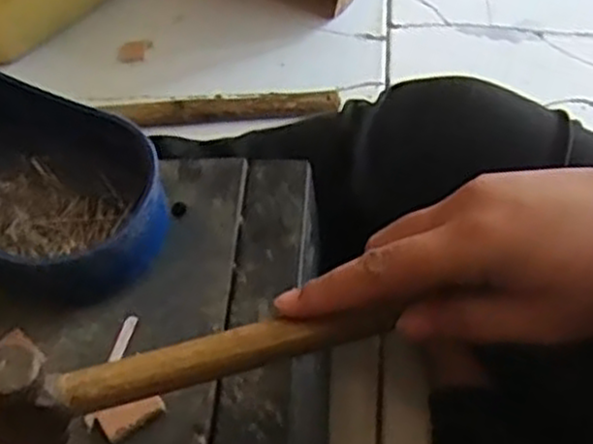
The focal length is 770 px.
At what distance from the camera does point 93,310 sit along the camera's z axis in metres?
0.369

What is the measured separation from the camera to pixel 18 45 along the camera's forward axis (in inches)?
28.53

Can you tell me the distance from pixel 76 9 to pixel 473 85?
43.9 centimetres

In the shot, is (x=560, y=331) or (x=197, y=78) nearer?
(x=560, y=331)

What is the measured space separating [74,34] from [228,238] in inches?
17.77

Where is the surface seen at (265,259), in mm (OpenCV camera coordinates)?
(-14, 17, 374)

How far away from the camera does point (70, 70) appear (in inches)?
28.56

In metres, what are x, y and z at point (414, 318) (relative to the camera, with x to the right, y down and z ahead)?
(0.044, 0.035, 0.286)

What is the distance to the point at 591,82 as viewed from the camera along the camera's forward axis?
2.170ft

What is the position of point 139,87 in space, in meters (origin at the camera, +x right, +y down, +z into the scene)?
(-0.145, -0.127, 0.718)

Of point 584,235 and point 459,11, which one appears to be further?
point 459,11

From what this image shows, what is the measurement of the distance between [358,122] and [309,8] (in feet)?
0.988

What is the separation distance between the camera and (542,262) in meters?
0.255

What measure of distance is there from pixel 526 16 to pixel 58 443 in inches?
22.76

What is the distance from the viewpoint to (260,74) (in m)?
0.718

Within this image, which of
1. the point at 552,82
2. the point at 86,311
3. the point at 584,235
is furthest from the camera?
the point at 552,82

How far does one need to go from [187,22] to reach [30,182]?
0.383m

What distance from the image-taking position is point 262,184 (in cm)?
39.4

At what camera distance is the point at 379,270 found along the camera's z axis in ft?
0.883

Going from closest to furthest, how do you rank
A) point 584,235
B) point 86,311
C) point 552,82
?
1. point 584,235
2. point 86,311
3. point 552,82

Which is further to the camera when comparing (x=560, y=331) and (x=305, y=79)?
(x=305, y=79)

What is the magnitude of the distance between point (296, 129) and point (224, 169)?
0.402 ft

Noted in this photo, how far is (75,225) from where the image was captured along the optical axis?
39.0cm
